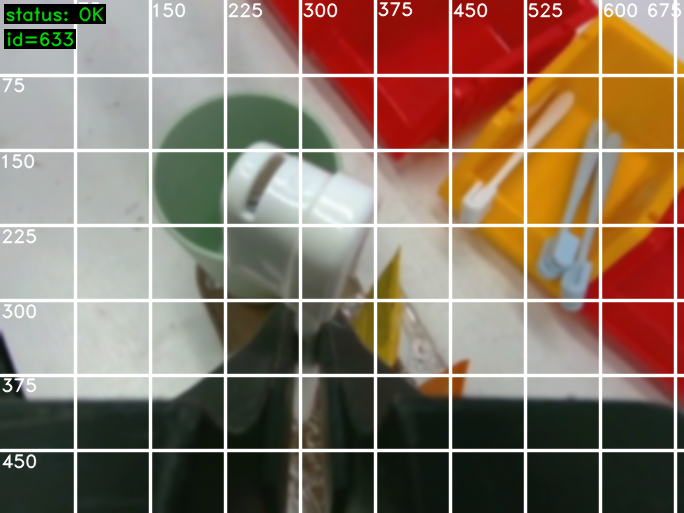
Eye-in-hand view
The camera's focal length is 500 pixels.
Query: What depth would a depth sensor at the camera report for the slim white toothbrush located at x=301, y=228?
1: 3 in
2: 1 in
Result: 1: 3 in
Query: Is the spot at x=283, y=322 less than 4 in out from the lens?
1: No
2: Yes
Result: 1: No
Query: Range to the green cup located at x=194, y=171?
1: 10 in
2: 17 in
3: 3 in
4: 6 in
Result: 1: 10 in
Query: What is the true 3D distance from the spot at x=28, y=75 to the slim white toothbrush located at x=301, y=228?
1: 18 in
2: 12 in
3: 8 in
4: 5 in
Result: 1: 18 in
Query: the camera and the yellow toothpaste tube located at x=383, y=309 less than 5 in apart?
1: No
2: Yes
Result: 1: No
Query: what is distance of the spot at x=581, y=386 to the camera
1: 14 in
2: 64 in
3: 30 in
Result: 1: 14 in
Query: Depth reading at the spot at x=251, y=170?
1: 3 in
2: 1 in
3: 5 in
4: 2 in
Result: 1: 3 in
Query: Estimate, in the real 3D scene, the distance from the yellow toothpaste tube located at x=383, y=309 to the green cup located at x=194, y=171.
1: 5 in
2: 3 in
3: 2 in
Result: 1: 5 in
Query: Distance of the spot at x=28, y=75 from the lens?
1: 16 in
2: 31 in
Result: 1: 16 in
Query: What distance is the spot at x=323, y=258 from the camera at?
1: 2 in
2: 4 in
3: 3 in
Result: 3: 3 in
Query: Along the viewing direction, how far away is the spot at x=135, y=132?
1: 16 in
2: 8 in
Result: 1: 16 in
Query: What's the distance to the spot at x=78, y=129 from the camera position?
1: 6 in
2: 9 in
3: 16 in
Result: 3: 16 in
